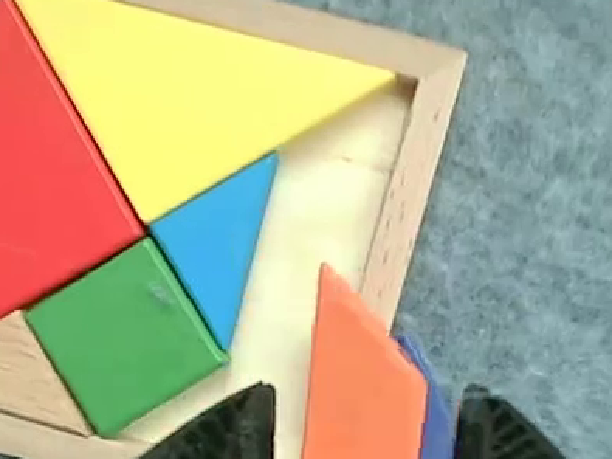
Operator: How far away from the viewer does the point at column 245, row 191 sit? I need it in inches.
Robot: 6.5 in
Operator: When you look at this picture and think about how far things are from the camera, which would you say is nearer, the point at column 251, row 306 or the point at column 482, row 421?
Robot: the point at column 482, row 421
Operator: Let me know the depth of the point at column 47, row 307. I need it in inches.
Robot: 6.6 in
Operator: Give the depth of the point at column 507, row 75 relative to the camera. I need it in inches.
Robot: 6.8 in
Operator: Find the depth of the point at column 422, row 152. I need it in inches.
Robot: 6.5 in
Operator: Depth reading at the point at column 589, row 314? I need it in inches.
Robot: 6.6 in
